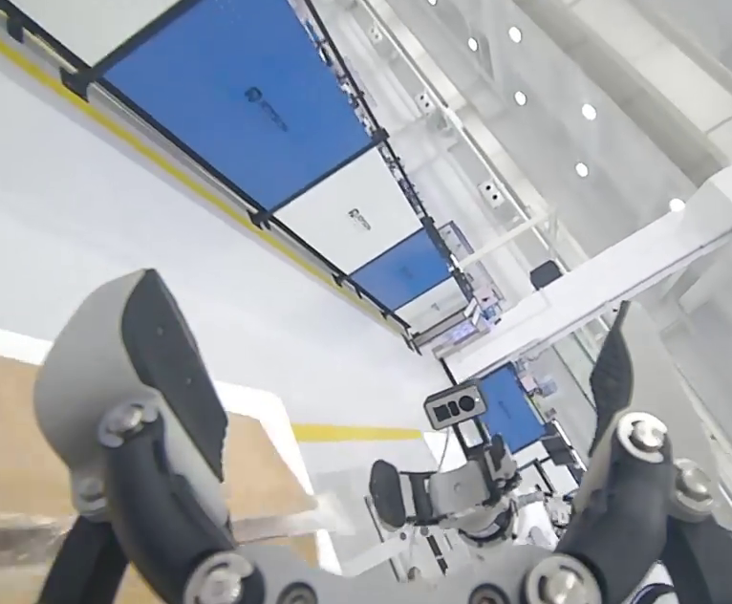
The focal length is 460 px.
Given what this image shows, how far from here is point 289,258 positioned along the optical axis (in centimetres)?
366.6

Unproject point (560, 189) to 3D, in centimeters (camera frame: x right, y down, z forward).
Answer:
(292.4, -168.5, 664.5)

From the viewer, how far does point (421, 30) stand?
7142 millimetres

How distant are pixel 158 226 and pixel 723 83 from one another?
586.1 centimetres

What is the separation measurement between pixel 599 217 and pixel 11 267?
681.5cm

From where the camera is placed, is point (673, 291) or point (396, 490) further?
point (673, 291)

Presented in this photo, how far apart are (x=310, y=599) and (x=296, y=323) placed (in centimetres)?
302.9

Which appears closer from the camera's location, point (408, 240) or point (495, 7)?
point (408, 240)

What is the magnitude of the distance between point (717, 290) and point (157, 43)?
263.50 inches

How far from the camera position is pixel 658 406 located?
0.282 ft

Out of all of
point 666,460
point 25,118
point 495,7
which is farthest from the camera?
point 495,7

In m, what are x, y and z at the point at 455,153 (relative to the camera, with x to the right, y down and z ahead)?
(1.435, -2.375, 7.157)

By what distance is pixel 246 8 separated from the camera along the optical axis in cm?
213.2

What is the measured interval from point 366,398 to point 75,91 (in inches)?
101.53

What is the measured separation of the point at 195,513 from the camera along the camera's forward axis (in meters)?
0.07

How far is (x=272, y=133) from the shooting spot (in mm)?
2830

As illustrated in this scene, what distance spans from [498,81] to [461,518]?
7.72 meters

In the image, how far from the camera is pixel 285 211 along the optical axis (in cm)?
349.7

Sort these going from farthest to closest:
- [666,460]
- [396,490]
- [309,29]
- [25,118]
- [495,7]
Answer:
[495,7], [309,29], [25,118], [396,490], [666,460]

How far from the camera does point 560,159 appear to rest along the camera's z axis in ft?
22.07

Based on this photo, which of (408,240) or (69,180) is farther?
(408,240)

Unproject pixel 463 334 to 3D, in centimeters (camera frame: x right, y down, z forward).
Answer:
(143.9, 48.2, 662.6)

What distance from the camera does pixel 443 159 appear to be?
7131 millimetres
